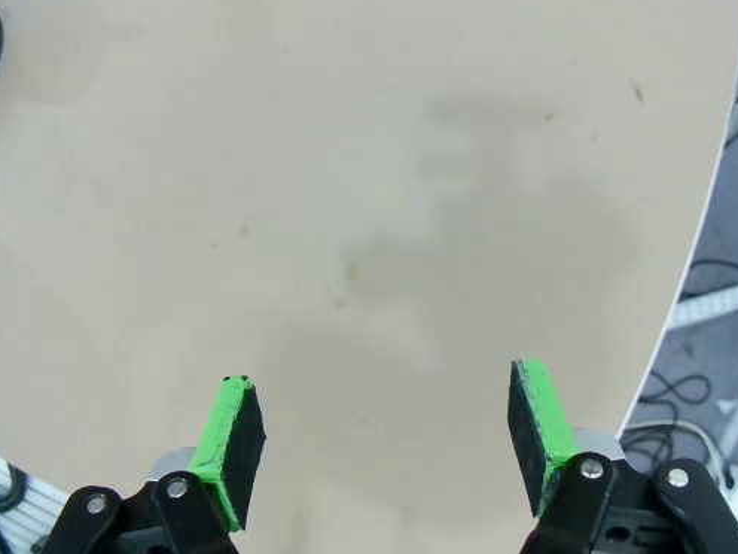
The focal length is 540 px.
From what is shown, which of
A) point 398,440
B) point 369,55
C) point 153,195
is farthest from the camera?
point 398,440

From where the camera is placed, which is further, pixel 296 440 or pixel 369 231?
pixel 296 440

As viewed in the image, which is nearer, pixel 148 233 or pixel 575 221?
pixel 575 221

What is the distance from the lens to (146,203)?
1.168 feet

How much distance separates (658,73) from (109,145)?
0.385 meters

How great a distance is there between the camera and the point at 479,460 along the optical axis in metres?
0.376

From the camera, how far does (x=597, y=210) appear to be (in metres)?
0.331

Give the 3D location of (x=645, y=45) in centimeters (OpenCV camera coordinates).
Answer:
(18.4, -15.4, 30.4)

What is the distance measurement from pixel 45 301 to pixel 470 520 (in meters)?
0.380

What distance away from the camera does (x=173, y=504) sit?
0.090 metres

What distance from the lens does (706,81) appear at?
303mm

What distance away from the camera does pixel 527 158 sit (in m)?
0.328

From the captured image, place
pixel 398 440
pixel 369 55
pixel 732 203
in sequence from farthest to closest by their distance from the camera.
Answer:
pixel 732 203, pixel 398 440, pixel 369 55

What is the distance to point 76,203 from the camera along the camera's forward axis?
1.183ft

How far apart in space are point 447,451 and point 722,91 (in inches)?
12.87

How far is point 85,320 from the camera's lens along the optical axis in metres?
0.380

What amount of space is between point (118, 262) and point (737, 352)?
151.1cm

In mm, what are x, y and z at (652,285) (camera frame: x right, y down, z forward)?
(196, 6, 337)

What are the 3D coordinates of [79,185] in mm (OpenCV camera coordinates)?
(-216, -67, 358)

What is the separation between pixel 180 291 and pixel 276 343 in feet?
0.255

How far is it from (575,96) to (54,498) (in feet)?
2.448

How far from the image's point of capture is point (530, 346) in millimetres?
354

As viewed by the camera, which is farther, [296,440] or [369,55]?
[296,440]
